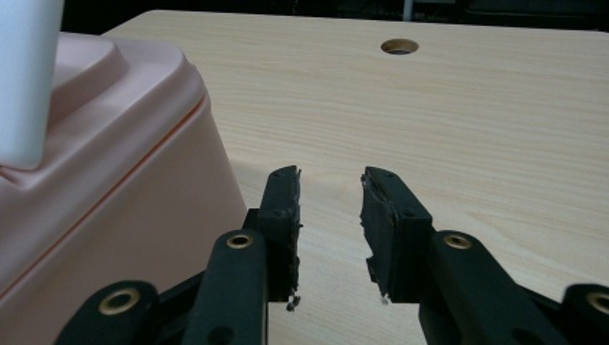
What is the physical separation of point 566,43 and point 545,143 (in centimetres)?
20.7

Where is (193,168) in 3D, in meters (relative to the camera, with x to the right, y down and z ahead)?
(-0.048, -0.001, 0.135)

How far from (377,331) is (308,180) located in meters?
0.13

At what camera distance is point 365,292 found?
0.20m

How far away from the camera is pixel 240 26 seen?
53.6cm

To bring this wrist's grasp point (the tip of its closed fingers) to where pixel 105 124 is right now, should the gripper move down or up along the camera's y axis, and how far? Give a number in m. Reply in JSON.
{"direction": "up", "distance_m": 0.022}

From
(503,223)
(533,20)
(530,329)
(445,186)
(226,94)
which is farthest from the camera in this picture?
(533,20)

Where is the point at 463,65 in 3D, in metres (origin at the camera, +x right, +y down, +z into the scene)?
(0.192, -0.128, 0.374)

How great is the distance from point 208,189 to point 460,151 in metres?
0.22

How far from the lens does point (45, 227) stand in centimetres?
8.8

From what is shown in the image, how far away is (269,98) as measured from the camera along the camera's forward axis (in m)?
0.37

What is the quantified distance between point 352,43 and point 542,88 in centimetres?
23.7

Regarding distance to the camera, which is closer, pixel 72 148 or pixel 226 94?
pixel 72 148

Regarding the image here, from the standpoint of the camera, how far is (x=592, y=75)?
330 millimetres

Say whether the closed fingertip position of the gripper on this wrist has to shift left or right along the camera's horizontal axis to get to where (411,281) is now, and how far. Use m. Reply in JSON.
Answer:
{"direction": "right", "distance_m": 0.018}

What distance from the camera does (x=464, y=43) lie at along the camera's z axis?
411 mm

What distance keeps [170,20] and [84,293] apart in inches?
24.65

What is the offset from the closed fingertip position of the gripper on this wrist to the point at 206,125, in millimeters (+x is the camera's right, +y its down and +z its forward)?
(-51, -27, 23)

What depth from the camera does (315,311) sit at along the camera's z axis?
0.19 m

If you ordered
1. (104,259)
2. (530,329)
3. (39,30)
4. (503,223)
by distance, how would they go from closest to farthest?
(530,329), (39,30), (104,259), (503,223)

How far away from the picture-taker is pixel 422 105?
1.070 ft

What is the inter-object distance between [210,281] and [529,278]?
0.21 metres

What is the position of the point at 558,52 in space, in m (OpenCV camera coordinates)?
(0.304, -0.143, 0.370)

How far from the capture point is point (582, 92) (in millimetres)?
313

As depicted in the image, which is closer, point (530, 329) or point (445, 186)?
point (530, 329)

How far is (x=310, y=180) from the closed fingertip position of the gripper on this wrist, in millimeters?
158

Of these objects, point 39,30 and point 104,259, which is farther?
point 104,259
